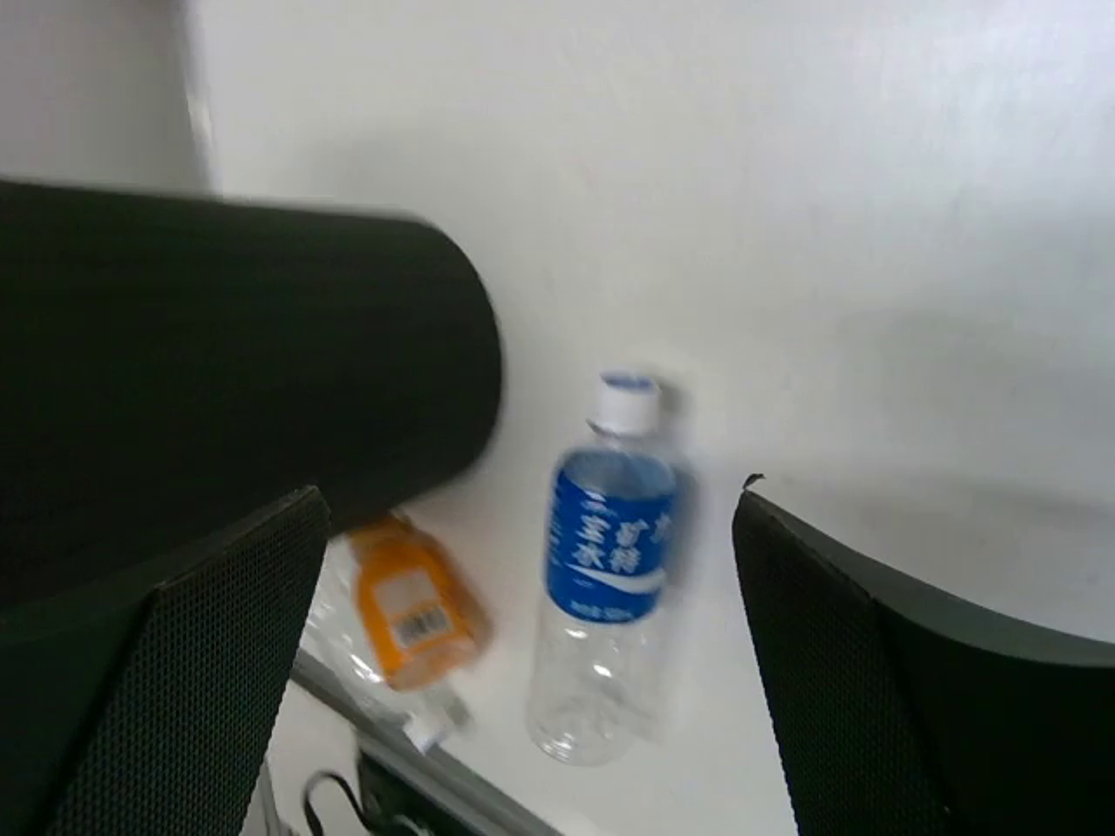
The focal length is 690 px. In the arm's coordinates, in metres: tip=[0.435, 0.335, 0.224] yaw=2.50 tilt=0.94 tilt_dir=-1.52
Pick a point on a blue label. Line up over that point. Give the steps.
Blue label: at (605, 575)
Spot straight below the gripper: (844, 394)
Offset right in the image ≈ -0.086 m
Offset up in the image ≈ -0.092 m
Image right, in the arm's axes = (cos(yaw), sin(yaw)) = (cos(2.50), sin(2.50)) = (-0.801, 0.598)
Image up, in the arm's axes = (-sin(yaw), cos(yaw)) = (-0.598, -0.801)
Move = offset right × image right + offset up × image up = -0.086 × (-0.801, 0.598) + (-0.092) × (-0.598, -0.801) = (0.124, 0.022) m
New position = tip + move = (0.435, 0.335) + (0.124, 0.022) = (0.559, 0.357) m
Distance to move = √(0.124² + 0.022²) = 0.126 m
Lined up to begin with (within 0.02 m)? 0.126 ≥ 0.02, so no
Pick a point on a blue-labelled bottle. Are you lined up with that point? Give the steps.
Blue-labelled bottle: at (614, 483)
Spot straight below the gripper: (844, 394)
Offset right in the image ≈ -0.087 m
Offset up in the image ≈ -0.047 m
Image right, in the arm's axes = (cos(yaw), sin(yaw)) = (cos(2.50), sin(2.50)) = (-0.801, 0.598)
Image up, in the arm's axes = (-sin(yaw), cos(yaw)) = (-0.598, -0.801)
Move = offset right × image right + offset up × image up = -0.087 × (-0.801, 0.598) + (-0.047) × (-0.598, -0.801) = (0.098, -0.014) m
New position = tip + move = (0.435, 0.335) + (0.098, -0.014) = (0.533, 0.321) m
Distance to move = √(0.098² + (-0.014)²) = 0.099 m
Lined up (within 0.02 m)? 0.099 ≥ 0.02, so no
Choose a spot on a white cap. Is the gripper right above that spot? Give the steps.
White cap: at (629, 396)
Spot straight below the gripper: (844, 394)
Offset right in the image ≈ -0.087 m
Offset up in the image ≈ -0.006 m
Image right, in the arm's axes = (cos(yaw), sin(yaw)) = (cos(2.50), sin(2.50)) = (-0.801, 0.598)
Image up, in the arm's axes = (-sin(yaw), cos(yaw)) = (-0.598, -0.801)
Move = offset right × image right + offset up × image up = -0.087 × (-0.801, 0.598) + (-0.006) × (-0.598, -0.801) = (0.073, -0.047) m
New position = tip + move = (0.435, 0.335) + (0.073, -0.047) = (0.508, 0.288) m
Distance to move = √(0.073² + (-0.047)²) = 0.087 m
Lined up (within 0.02 m)? 0.087 ≥ 0.02, so no
